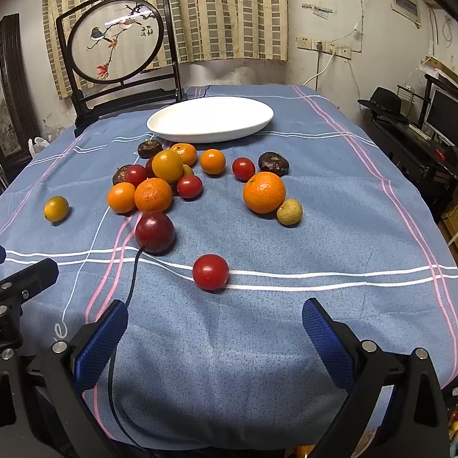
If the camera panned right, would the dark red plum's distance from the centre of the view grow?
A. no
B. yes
B
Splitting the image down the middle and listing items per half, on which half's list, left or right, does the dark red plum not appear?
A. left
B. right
B
